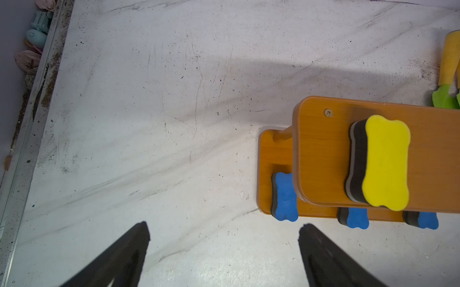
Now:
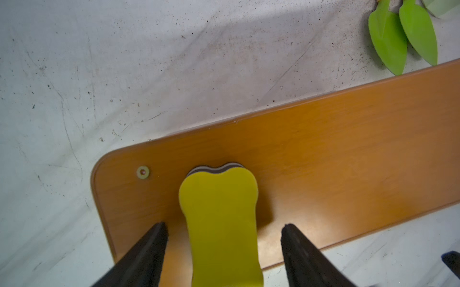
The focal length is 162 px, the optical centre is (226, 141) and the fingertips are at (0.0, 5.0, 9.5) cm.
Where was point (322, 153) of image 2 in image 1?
[436, 142]
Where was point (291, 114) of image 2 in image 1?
[418, 111]
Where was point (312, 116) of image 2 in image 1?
[431, 117]
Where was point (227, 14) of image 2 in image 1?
[327, 61]
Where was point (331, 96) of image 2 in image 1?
[443, 110]
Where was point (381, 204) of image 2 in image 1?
out of view
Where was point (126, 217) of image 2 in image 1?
[312, 135]
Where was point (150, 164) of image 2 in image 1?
[332, 110]
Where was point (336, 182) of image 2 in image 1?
[444, 165]
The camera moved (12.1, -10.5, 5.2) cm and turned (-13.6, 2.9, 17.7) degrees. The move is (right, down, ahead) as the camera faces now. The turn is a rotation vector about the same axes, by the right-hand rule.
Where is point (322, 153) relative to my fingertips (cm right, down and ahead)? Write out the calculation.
Match in image 1: (436, 142)
Lens distortion: small
Corrected for the turn = (436, 142) rotated by (13.6, -2.9, -17.7) degrees = (414, 40)
Shift in y = 40 - 153 = -113 px
Pixels from centre = 40 - 141 = -101 px
Depth = (focal length * move down - pixels from centre * move ahead) / shift = (162 * (-10.5) - (-101) * 5.2) / (-113) = (-1701 - (-525.2)) / (-113) = -1175.8 / (-113) = 10.4 cm
Right of the camera = (x - centre x) * depth / focal length = (322 - 226) * 10.4 / 162 = 6.2 cm
Down from the camera = (y - centre y) * depth / focal length = (153 - 141) * 10.4 / 162 = 0.8 cm
Offset = (right, down, depth) - fingertips = (6.2, 0.8, 10.4) - (0.0, 5.0, 9.5) = (6.2, -4.2, 0.9) cm
Between the fingers? no
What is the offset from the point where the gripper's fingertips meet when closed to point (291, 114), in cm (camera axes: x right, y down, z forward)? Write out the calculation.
Match in image 1: (418, 111)
Lens distortion: small
Corrected for the turn = (418, 111) rotated by (13.6, -2.9, -17.7) degrees = (396, 11)
Shift in x = 396 - 291 = 105 px
Pixels from centre = 396 - 226 = 170 px
Depth = (focal length * move right - pixels from centre * move ahead) / shift = (162 * 12.1 - 170 * 5.2) / 105 = (1960.2 - 884) / 105 = 1076.2 / 105 = 10.2 cm
Right of the camera = (x - centre x) * depth / focal length = (291 - 226) * 10.2 / 162 = 4.1 cm
Down from the camera = (y - centre y) * depth / focal length = (114 - 141) * 10.2 / 162 = -1.7 cm
Offset = (right, down, depth) - fingertips = (4.1, -1.7, 10.2) - (0.0, 5.0, 9.5) = (4.1, -6.7, 0.7) cm
Between the fingers? no
